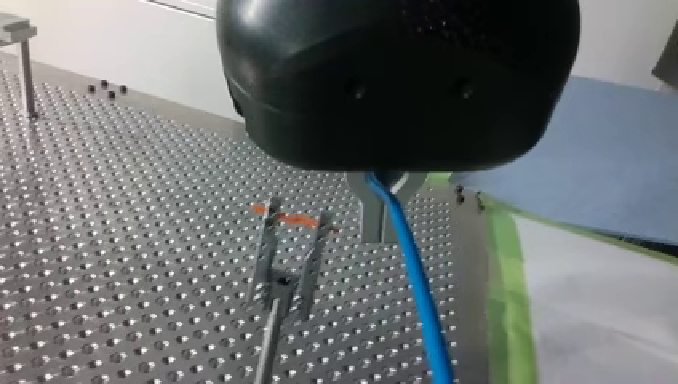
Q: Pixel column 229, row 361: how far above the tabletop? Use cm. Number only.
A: 0
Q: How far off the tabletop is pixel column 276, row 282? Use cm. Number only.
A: 12
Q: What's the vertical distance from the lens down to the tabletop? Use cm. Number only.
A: 28
